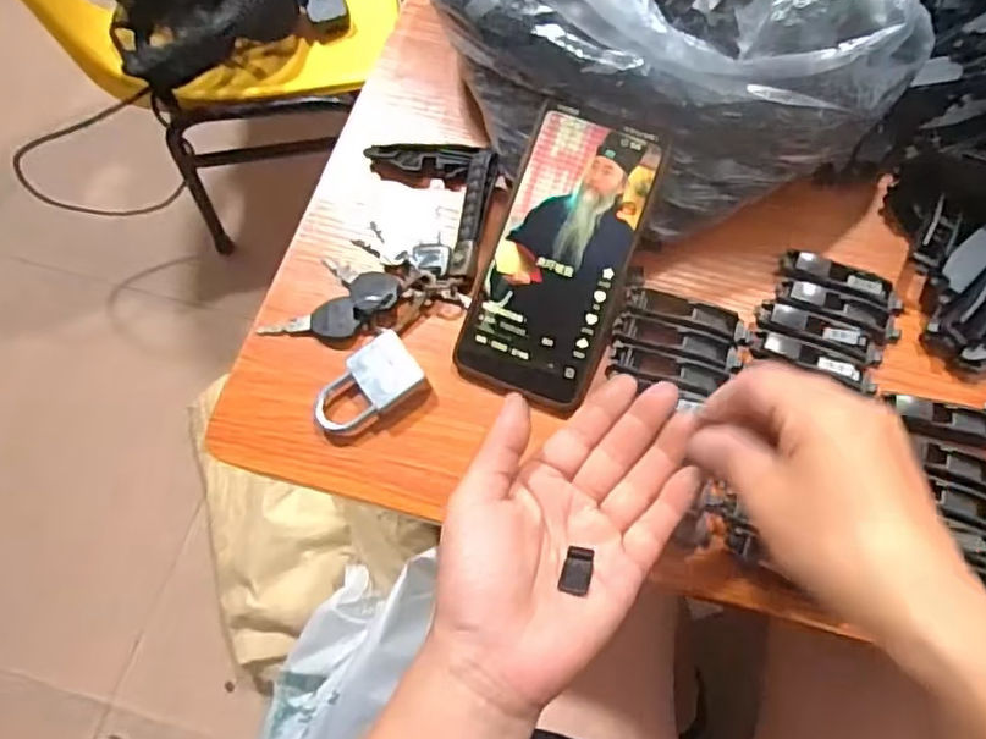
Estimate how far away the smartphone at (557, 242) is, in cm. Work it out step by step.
Edge pixels: (608, 123), (512, 391)
True span across the view ≈ 16.3 cm
Apparent span = √((608 − 512)² + (391 − 123)²) = 285 px
Focal length ≈ 740 px
Distance from the camera = focal length × true span ÷ apparent span = 740 × 16.3 ÷ 285 = 42.3 cm
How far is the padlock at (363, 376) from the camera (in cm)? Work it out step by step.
Edge pixels: (315, 423), (411, 354)
True span across the view ≈ 6.7 cm
Apparent span = √((411 − 315)² + (423 − 354)²) = 118 px
Distance from the camera = focal length × true span ÷ apparent span = 740 × 6.7 ÷ 118 = 42.0 cm
